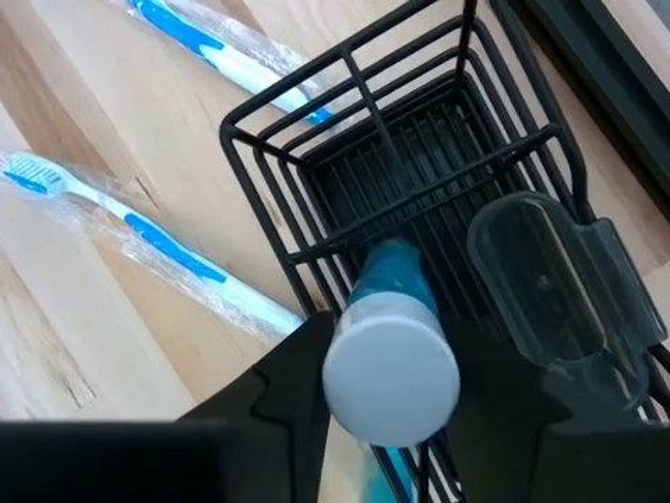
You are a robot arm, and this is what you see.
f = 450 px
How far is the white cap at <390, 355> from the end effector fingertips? 38 mm
